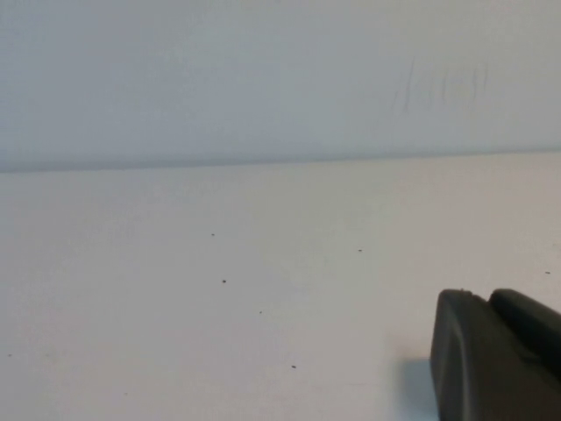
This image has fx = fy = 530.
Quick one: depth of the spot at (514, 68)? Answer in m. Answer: 0.646
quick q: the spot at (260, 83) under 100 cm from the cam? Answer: yes
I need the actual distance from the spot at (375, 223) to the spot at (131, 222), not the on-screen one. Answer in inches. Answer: 11.0
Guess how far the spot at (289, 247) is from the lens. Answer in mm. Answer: 547
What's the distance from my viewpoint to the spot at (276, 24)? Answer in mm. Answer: 613
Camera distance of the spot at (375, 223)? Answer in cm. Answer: 58.4
